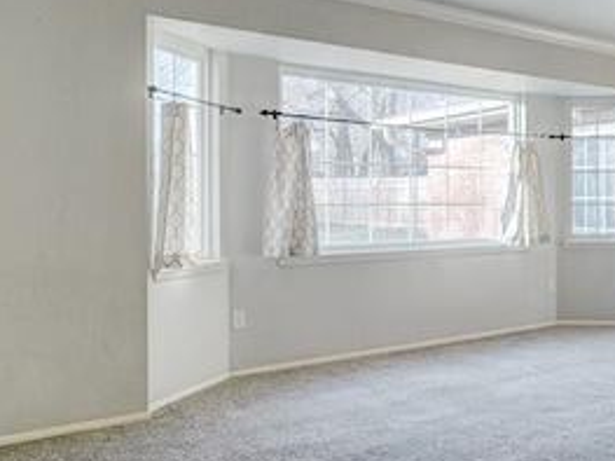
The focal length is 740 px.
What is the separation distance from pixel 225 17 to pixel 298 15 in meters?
0.48

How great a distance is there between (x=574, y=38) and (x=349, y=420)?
375cm

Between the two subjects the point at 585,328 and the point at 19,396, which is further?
the point at 585,328

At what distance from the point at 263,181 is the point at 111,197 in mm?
1302

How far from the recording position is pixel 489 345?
5723mm

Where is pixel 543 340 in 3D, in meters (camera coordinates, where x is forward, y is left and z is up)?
(5.82, -1.94, -0.91)

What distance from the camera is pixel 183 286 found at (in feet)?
15.3

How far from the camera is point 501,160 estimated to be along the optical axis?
6.34 metres

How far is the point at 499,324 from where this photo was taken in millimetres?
6224

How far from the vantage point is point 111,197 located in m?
4.13

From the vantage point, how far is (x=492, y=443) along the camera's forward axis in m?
3.42

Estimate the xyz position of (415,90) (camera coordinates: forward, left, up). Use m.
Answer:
(5.94, -0.89, 1.14)

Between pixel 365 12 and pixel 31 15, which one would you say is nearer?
pixel 31 15

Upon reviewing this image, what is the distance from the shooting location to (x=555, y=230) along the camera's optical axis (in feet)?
21.5

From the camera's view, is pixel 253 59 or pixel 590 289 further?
pixel 590 289

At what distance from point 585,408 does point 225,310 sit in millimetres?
2411

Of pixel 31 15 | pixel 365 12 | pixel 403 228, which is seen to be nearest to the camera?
pixel 31 15

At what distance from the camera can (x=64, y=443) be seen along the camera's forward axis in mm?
3843

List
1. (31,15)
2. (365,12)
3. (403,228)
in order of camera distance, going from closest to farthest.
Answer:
1. (31,15)
2. (365,12)
3. (403,228)

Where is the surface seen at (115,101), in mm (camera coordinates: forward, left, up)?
(4131, 953, 670)

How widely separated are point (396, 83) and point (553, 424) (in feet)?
10.3

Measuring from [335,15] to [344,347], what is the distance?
237 centimetres

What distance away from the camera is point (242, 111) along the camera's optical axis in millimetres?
5079
